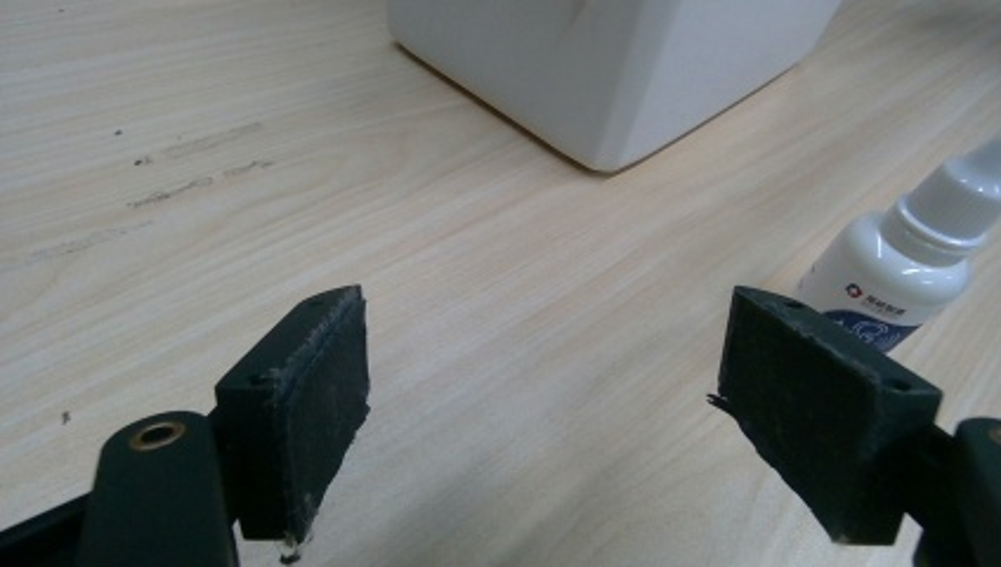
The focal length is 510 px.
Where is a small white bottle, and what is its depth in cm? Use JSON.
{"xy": [888, 275], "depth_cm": 12.8}
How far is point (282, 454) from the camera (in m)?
0.065
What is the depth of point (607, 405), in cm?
15.5
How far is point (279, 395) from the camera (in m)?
0.064
